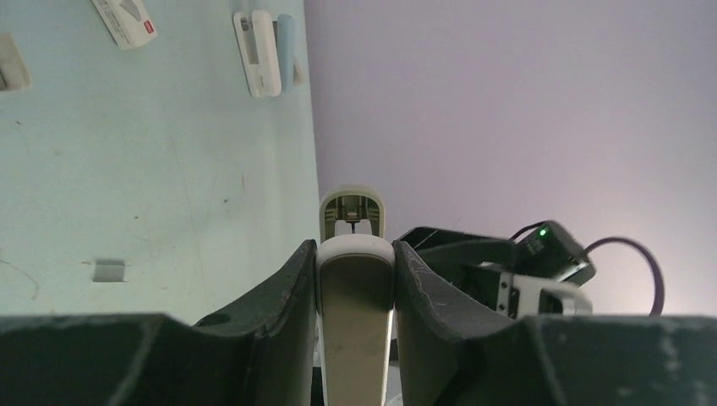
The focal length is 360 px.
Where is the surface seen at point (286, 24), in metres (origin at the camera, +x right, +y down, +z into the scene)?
(-0.101, -0.246, 0.493)

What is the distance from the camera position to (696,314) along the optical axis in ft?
2.477

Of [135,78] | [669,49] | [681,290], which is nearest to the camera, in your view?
[135,78]

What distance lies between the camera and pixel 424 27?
734mm

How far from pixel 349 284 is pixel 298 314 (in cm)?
3.9

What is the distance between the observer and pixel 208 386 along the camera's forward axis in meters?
0.049

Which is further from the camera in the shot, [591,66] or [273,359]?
[591,66]

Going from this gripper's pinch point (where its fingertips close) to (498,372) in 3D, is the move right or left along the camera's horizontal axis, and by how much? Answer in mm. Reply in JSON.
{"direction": "right", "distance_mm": 19}

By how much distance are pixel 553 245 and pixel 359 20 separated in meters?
0.611

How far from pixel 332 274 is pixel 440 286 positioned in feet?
0.158

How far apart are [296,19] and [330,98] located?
0.175 m

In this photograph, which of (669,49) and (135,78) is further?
(669,49)

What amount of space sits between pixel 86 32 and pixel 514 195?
29.24 inches

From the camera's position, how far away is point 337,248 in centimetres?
13.0

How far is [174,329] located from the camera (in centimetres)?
4.0

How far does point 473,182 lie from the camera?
782 millimetres

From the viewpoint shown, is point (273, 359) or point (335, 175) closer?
point (273, 359)

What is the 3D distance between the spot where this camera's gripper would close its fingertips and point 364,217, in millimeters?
17

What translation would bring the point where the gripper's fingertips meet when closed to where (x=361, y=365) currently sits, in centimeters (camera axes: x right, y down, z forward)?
(0.2, 5.2, 0.7)

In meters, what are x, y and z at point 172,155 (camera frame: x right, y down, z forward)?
(-0.176, -0.046, 0.338)

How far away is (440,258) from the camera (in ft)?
1.052

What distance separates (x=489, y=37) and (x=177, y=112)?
24.32 inches

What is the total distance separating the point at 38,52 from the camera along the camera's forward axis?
0.731 ft

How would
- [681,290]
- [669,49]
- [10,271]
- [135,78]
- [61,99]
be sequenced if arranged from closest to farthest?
[10,271], [61,99], [135,78], [669,49], [681,290]

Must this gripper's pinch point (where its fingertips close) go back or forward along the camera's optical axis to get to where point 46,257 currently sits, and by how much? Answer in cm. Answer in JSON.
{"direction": "forward", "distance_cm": 7.5}

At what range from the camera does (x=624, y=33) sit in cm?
67.3

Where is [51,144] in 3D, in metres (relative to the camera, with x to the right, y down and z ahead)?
(-0.197, -0.038, 0.229)
